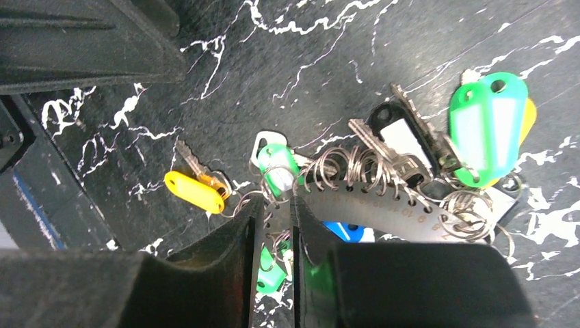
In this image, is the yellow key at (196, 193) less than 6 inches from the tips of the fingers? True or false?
true
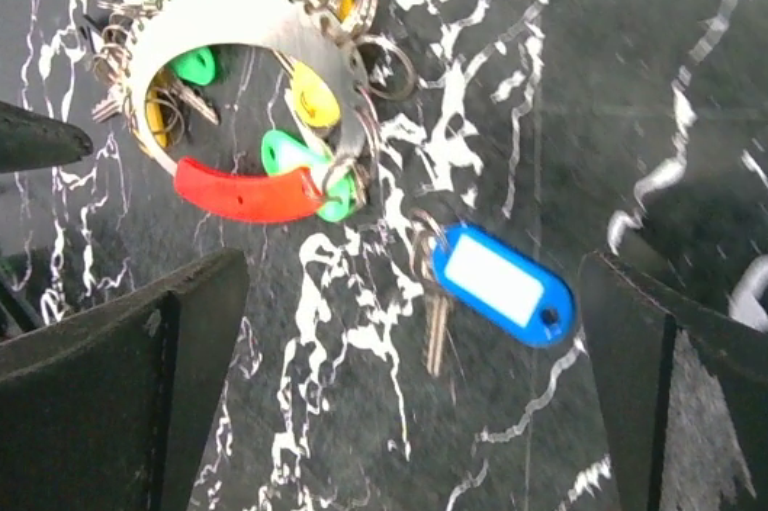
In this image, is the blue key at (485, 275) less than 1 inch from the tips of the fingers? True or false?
false
